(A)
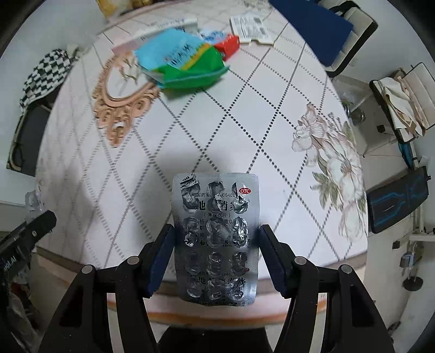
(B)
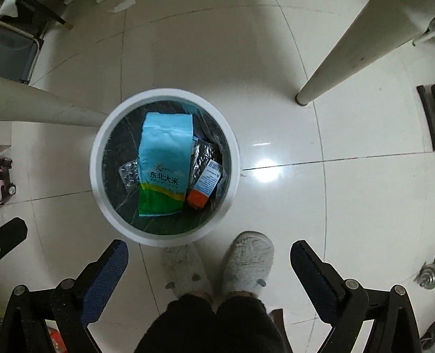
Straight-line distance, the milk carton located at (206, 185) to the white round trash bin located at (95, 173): 194 mm.
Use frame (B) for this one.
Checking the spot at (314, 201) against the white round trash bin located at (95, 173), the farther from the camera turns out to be the spot at (314, 201).
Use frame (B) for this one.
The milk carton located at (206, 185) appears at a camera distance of 336 mm.
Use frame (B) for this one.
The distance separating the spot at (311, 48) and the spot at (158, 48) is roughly 496 mm.
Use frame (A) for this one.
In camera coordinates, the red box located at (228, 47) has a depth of 194 mm.
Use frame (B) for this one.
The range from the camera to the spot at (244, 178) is 532 mm.
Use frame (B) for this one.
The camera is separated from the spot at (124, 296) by 585 mm.
